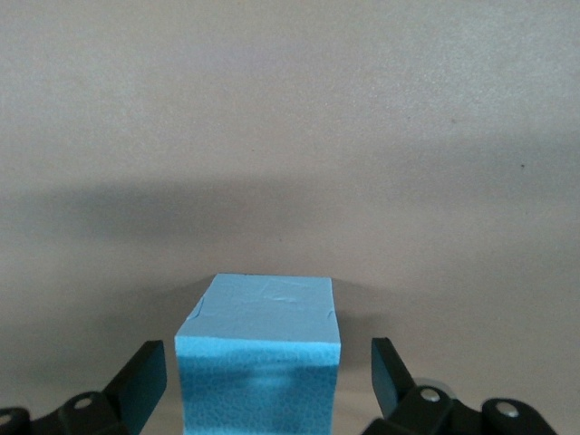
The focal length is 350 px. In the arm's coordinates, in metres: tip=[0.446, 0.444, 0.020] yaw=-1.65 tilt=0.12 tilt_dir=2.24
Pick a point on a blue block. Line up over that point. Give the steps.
Blue block: at (258, 342)
Where the gripper would land: (269, 346)
Error right in the image ~ 0.002 m
Error up in the image ~ 0.023 m
Image right, in the arm's axes = (cos(yaw), sin(yaw)) = (cos(-1.65), sin(-1.65)) = (-0.079, -0.997)
Image up, in the arm's axes = (-sin(yaw), cos(yaw)) = (0.997, -0.079)
Move = error right * image right + error up * image up = 0.002 * (-0.079, -0.997) + 0.023 * (0.997, -0.079) = (0.023, -0.004) m
Target = tip + move = (0.446, 0.444) + (0.023, -0.004) = (0.469, 0.440) m
Length of the move = sqrt(0.023**2 + (-0.004)**2) = 0.023 m
Already lined up (within 0.02 m)? 0.023 >= 0.02, so no
